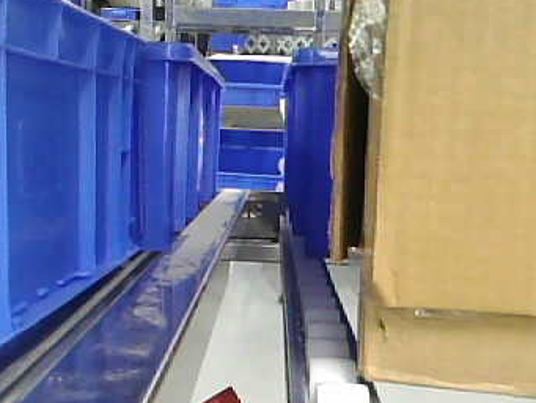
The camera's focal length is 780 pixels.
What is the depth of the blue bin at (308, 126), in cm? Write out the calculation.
True size ≈ 15.1 cm
Opposite edges: (304, 236), (312, 49)
Size in the image = √((312 - 304)² + (236 - 49)²) = 187 px
Depth = focal length · true size / size in the image = 780 · 15.1 / 187 = 63.0 cm
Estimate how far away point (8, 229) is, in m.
0.35
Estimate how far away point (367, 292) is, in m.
0.32
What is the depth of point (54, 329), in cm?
39.2
